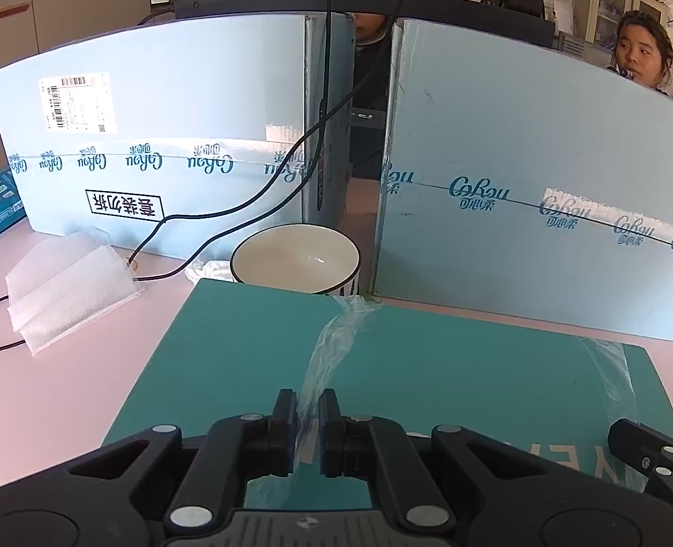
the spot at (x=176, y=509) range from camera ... 5.6 cm.
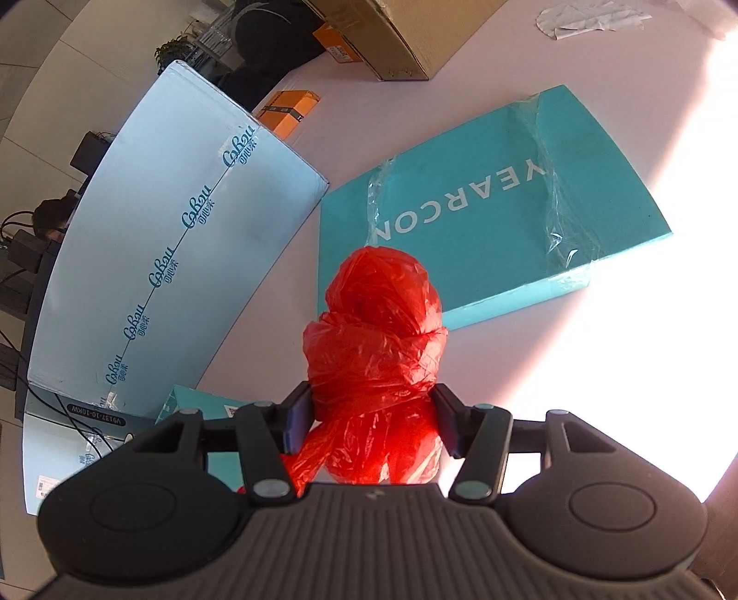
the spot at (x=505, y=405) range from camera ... 22.7 cm.
